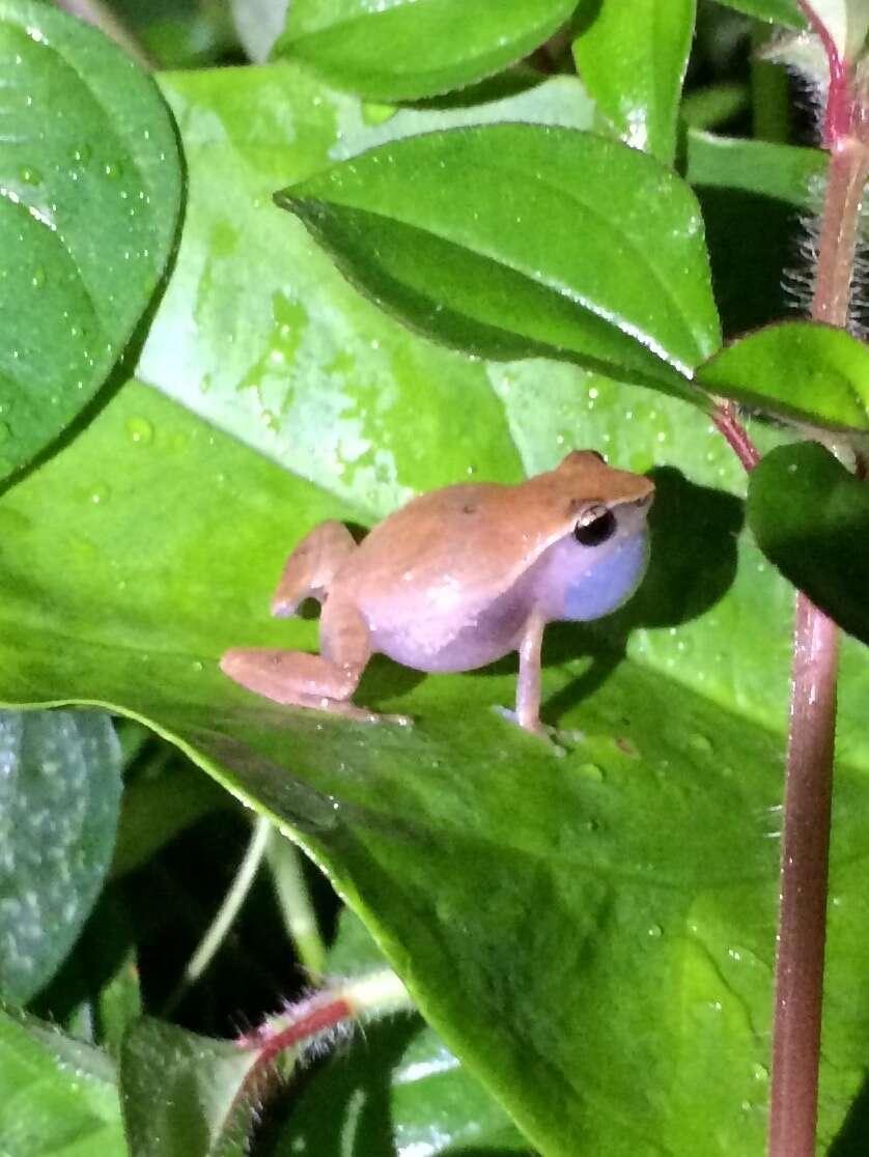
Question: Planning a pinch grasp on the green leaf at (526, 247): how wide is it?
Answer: 1.2 centimetres

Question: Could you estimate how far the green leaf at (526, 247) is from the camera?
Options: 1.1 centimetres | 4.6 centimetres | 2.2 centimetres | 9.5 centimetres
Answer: 9.5 centimetres

